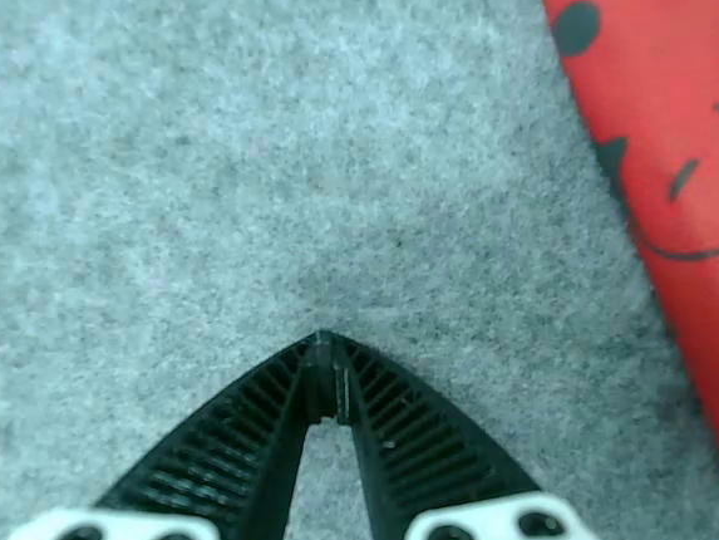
What's the distance from my viewpoint to the spot at (62, 202) in cm? Tell me briefly. -> Somewhere near 11.7 cm.
dist the spot at (62, 202) to the red shirt at pixel (683, 145) in cm? Answer in a sentence. -> I get 11.9 cm.
What's the range from the camera to the red shirt at pixel (683, 145) in cm? Tell me briefly. -> Maybe 10.0 cm.
Where along the depth axis is the spot at (286, 135), counting from the camera in cm? Tell me briefly. -> About 11.4 cm.
Measure the spot at (58, 27) to the spot at (8, 3), straight line. Give it in cm. Tell me briefly. -> Just about 1.1 cm.
I want to know how far the spot at (58, 27) is from the camera. Give it in cm. Tell me briefly. -> Roughly 11.1 cm.
Please report the distance between the lens and the spot at (166, 324). Give it in cm. Tell me briefly. -> About 12.1 cm.
